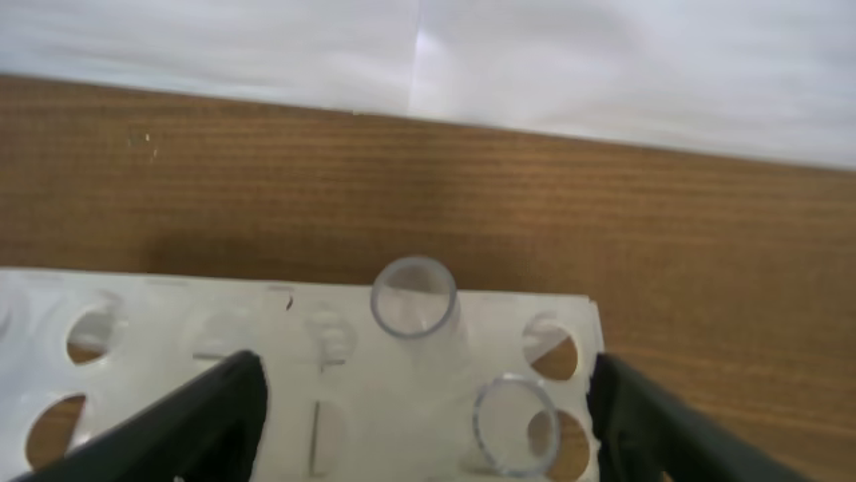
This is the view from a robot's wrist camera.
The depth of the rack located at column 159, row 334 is 11.5 centimeters.
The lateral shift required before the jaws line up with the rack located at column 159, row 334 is 7.1 centimeters left.
